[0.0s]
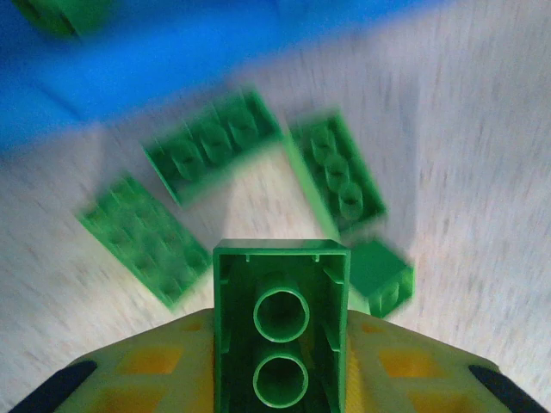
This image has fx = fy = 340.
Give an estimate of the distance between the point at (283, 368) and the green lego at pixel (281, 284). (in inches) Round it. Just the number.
1

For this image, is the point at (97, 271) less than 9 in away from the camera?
yes

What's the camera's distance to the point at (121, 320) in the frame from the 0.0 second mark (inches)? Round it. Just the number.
7

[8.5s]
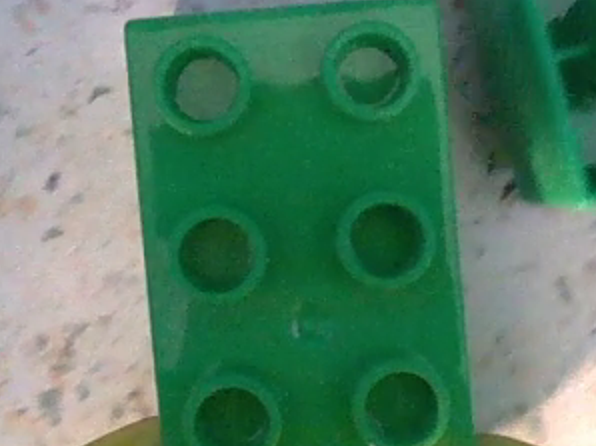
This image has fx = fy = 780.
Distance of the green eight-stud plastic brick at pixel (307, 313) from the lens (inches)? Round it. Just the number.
3

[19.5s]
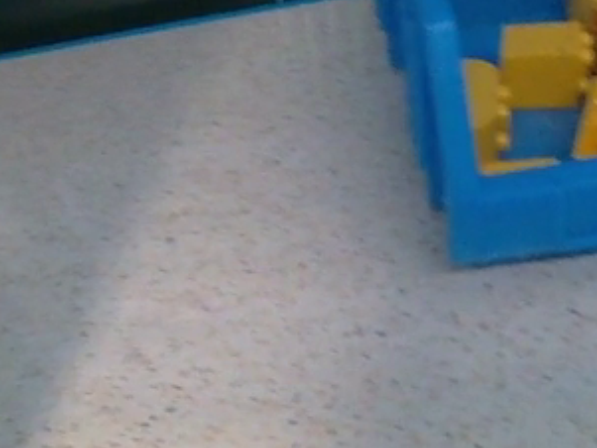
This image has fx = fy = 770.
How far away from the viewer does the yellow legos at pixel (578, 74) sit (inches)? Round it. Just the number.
16

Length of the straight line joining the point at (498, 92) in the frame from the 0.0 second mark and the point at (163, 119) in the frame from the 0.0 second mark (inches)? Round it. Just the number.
9

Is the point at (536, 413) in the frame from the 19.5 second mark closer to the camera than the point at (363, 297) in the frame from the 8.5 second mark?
no

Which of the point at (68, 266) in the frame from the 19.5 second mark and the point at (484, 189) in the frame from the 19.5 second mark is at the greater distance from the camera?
point at (68, 266) in the frame from the 19.5 second mark

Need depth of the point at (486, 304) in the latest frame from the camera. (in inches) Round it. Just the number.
13

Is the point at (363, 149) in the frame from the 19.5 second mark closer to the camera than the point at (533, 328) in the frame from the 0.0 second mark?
no

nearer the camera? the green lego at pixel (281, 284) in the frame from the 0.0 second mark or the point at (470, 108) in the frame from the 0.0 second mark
green lego at pixel (281, 284) in the frame from the 0.0 second mark

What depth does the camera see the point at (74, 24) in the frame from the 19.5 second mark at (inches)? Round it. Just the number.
25

